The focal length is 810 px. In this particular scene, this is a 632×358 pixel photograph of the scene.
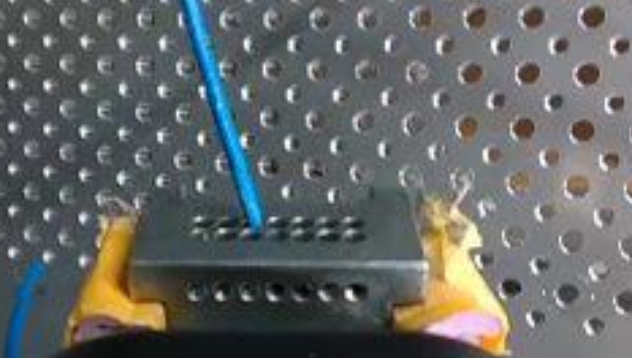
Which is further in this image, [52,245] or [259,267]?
[52,245]

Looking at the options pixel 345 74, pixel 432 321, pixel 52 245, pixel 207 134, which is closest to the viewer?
pixel 432 321

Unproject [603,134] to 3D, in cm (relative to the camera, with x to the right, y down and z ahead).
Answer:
(10.1, -1.6, 29.4)

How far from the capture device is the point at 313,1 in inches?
12.77

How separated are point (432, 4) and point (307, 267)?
214mm

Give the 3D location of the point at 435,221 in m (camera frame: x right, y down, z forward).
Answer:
(0.019, 0.007, 0.133)

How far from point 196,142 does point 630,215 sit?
0.17 metres

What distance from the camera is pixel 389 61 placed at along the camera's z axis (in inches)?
12.45

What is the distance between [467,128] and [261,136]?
0.274 feet

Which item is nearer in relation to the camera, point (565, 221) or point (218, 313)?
point (218, 313)

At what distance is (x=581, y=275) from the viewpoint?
29.9 cm

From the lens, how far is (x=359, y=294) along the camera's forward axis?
0.390 ft

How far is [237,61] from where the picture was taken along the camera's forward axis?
33.7 centimetres

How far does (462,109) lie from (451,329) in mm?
203

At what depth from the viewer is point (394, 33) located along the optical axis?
0.32 metres

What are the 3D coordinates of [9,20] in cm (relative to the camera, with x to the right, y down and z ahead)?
(-14.2, -7.3, 37.2)

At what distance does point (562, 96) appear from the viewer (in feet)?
0.98

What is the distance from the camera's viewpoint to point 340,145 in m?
0.33

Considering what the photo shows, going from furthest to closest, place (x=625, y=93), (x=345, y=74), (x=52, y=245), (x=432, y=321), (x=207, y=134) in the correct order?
(x=52, y=245) > (x=207, y=134) > (x=345, y=74) > (x=625, y=93) > (x=432, y=321)

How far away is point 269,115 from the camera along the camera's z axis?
1.108ft

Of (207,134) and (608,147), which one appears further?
(207,134)

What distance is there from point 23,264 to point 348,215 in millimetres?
296

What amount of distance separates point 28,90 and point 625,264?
0.26m
